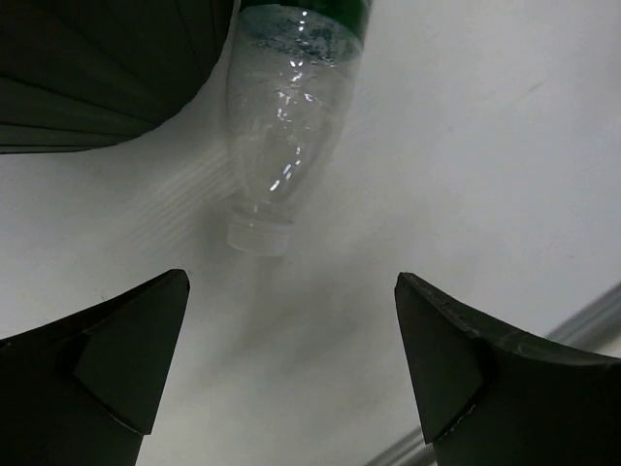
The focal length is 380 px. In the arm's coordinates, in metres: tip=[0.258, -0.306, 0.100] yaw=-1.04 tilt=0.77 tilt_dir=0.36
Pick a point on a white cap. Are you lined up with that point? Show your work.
White cap: at (250, 235)
Spot straight below the gripper: (278, 257)
Offset right in the image ≈ -0.014 m
Offset up in the image ≈ 0.012 m
Image right, in the arm's axes = (cos(yaw), sin(yaw)) = (cos(-1.04), sin(-1.04)) = (0.506, -0.862)
Image up, in the arm's axes = (-sin(yaw), cos(yaw)) = (0.862, 0.506)
Move = offset right · image right + offset up · image up = -0.014 · (0.506, -0.862) + 0.012 · (0.862, 0.506) = (0.003, 0.018) m
New position = tip + move = (0.258, -0.306) + (0.003, 0.018) = (0.261, -0.288) m
Length of the move = √(0.003² + 0.018²) = 0.018 m
Lined up (within 0.02 m)? 0.018 < 0.02, so yes
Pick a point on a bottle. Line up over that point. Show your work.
Bottle: at (296, 49)
Spot straight below the gripper: (278, 257)
Offset right in the image ≈ 0.007 m
Offset up in the image ≈ 0.095 m
Image right, in the arm's axes = (cos(yaw), sin(yaw)) = (cos(-1.04), sin(-1.04)) = (0.506, -0.862)
Image up, in the arm's axes = (-sin(yaw), cos(yaw)) = (0.862, 0.506)
Move = offset right · image right + offset up · image up = 0.007 · (0.506, -0.862) + 0.095 · (0.862, 0.506) = (0.085, 0.042) m
New position = tip + move = (0.258, -0.306) + (0.085, 0.042) = (0.343, -0.264) m
Length of the move = √(0.085² + 0.042²) = 0.095 m
Already lined up (within 0.02 m)? 0.095 ≥ 0.02, so no
